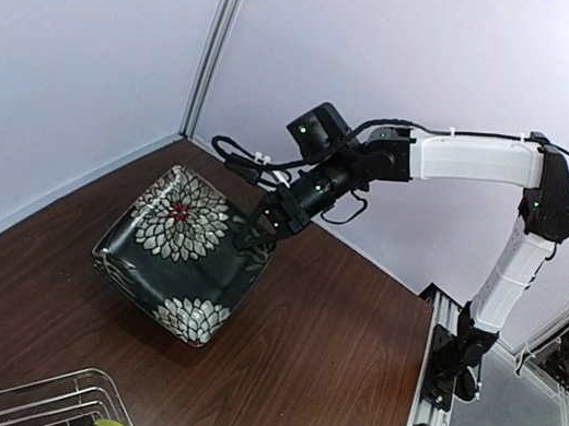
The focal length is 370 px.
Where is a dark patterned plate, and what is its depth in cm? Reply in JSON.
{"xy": [169, 253], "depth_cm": 47.1}
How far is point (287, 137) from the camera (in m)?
0.79
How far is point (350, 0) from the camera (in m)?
0.57
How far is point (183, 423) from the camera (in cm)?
42.0
